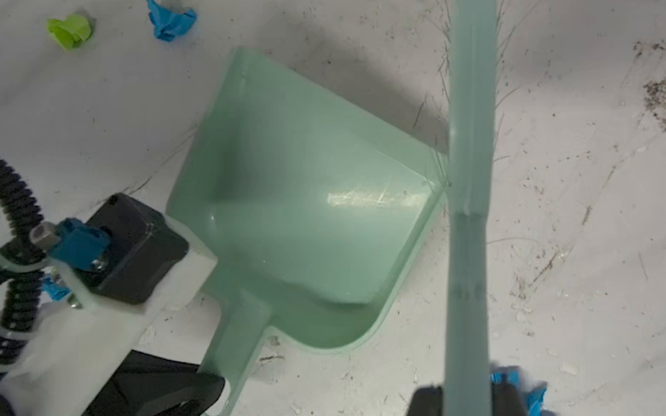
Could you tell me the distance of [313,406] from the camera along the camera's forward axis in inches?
13.51

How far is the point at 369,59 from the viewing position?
1.038 ft

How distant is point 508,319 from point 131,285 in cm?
18.9

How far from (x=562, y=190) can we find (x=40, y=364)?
9.79 inches

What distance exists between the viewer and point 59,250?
218mm

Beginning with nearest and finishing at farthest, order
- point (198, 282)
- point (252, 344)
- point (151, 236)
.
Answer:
point (151, 236)
point (198, 282)
point (252, 344)

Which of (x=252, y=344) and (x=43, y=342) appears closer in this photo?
(x=43, y=342)

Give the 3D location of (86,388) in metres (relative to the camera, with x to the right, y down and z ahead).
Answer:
(-0.092, 0.064, 0.240)

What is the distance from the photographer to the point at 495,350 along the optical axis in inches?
11.16

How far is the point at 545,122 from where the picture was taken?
26.3 cm

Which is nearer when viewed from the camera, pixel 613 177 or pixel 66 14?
pixel 613 177

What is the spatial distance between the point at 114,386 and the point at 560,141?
0.816ft

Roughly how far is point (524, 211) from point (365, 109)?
0.391ft

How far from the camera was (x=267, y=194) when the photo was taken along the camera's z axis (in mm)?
338

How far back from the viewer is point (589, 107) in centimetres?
25.0

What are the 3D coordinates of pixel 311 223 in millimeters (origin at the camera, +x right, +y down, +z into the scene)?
(-10, 7, 329)

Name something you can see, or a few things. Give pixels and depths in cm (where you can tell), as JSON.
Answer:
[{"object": "brush", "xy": [470, 74]}, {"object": "dustpan", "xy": [302, 200], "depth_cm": 32.9}]

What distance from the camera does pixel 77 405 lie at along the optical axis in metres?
0.240
